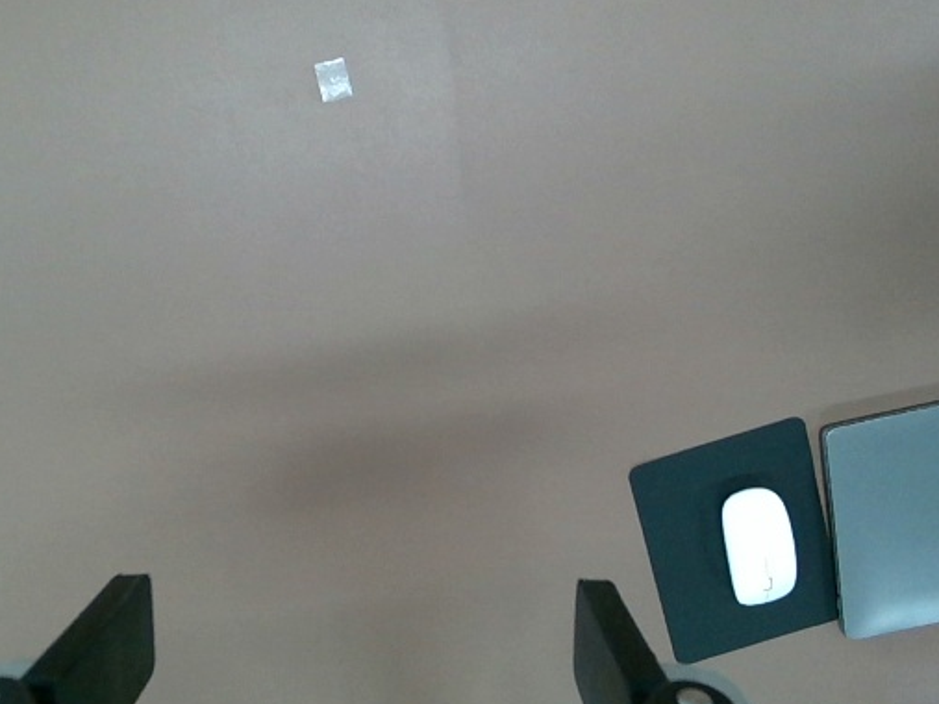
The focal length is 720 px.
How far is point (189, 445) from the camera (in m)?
0.61
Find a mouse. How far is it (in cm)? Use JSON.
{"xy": [756, 547], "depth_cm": 62.8}
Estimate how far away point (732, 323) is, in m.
0.61
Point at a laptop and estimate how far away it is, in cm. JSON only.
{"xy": [925, 510], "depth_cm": 63.7}
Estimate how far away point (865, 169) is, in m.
0.59
